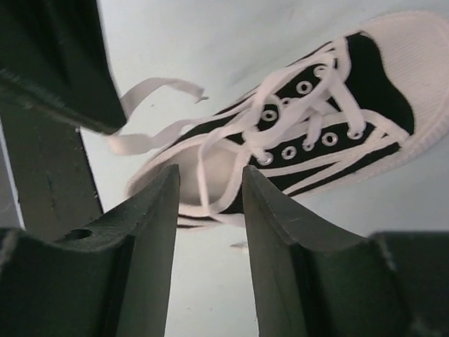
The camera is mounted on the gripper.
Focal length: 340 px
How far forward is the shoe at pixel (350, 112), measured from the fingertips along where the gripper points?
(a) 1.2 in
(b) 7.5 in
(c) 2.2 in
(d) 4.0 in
c
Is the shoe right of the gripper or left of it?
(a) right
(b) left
a
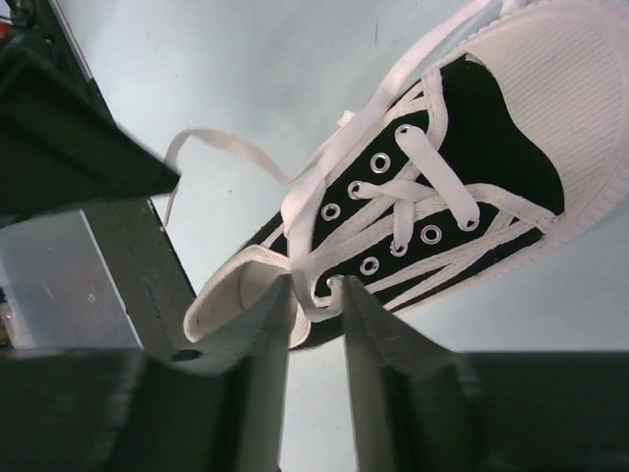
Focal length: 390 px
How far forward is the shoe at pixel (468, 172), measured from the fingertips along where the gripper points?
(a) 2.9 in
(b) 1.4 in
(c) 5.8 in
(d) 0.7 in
b
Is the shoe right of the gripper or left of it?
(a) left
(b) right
b
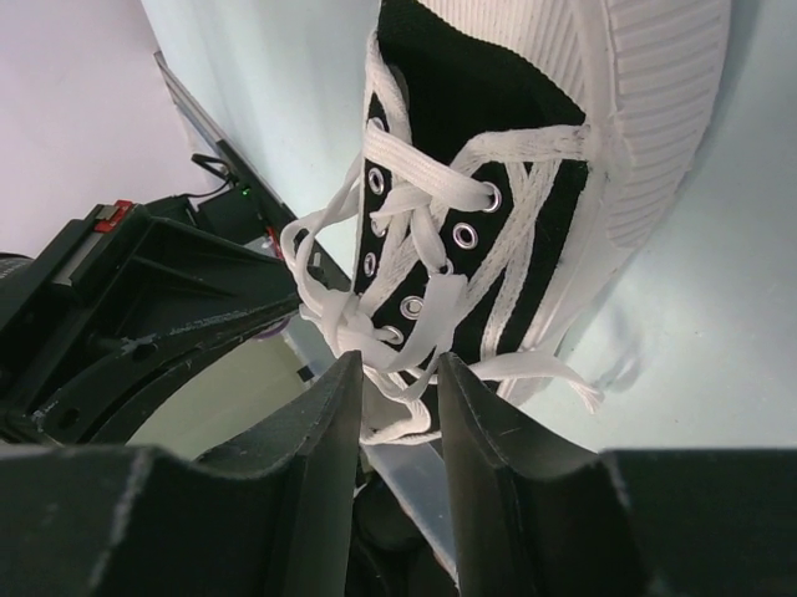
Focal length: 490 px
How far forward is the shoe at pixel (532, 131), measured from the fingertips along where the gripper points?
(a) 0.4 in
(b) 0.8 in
b
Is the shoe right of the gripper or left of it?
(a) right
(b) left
a
